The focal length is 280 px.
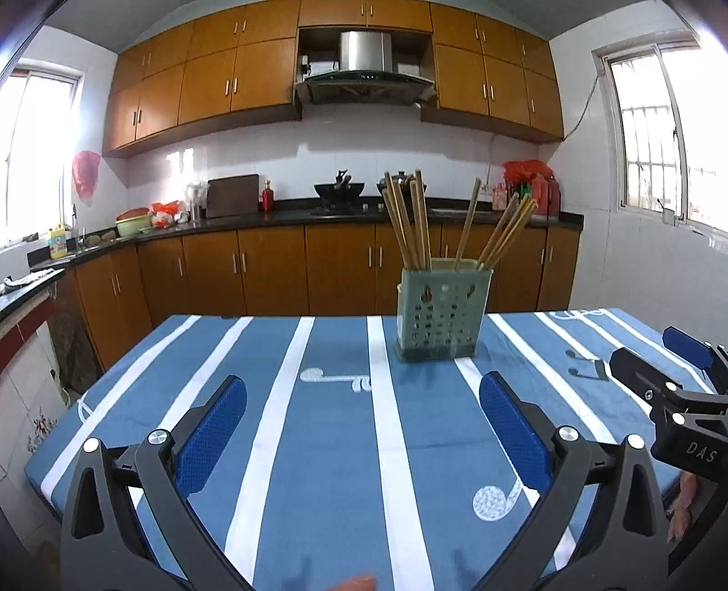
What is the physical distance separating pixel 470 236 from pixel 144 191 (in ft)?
8.370

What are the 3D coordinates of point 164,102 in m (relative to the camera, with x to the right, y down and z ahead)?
(-1.368, -1.328, 1.213)

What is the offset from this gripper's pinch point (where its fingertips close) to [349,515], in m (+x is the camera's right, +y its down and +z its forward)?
(-0.011, 0.149, 0.051)

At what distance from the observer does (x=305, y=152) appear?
1.810 meters

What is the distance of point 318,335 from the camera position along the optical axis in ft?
1.606

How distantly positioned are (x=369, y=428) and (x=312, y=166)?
193.1 cm

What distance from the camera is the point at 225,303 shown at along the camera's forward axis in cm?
153.1

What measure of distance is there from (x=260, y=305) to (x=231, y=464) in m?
1.421

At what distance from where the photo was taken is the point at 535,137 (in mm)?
1727

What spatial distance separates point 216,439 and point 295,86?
1849 millimetres

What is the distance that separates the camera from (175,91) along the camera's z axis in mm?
1199

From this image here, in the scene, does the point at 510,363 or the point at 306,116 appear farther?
the point at 306,116

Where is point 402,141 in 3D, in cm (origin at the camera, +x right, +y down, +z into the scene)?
(29.4, -113.3, 184.1)

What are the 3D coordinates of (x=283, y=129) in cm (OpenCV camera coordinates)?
(-57.7, -120.4, 173.4)

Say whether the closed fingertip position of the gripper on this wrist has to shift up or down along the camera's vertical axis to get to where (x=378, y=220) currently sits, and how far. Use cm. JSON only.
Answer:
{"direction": "up", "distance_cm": 43.4}

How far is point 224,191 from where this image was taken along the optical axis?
1774 mm

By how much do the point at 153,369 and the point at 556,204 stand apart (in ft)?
8.017

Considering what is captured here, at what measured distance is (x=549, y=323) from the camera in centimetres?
52.7

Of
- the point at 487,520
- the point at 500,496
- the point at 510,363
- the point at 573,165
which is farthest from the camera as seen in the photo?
the point at 573,165

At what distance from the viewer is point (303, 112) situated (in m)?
1.705

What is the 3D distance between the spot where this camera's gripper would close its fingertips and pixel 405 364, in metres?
0.292

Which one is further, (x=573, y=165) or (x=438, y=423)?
(x=573, y=165)

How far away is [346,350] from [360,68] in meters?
1.798

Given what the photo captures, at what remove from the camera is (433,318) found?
0.390m

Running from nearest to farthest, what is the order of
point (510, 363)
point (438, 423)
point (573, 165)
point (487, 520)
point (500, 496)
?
1. point (487, 520)
2. point (500, 496)
3. point (438, 423)
4. point (510, 363)
5. point (573, 165)

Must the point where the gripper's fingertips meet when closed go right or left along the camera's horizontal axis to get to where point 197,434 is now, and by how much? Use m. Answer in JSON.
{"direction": "left", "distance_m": 0.051}

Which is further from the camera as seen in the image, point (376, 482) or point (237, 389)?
point (376, 482)
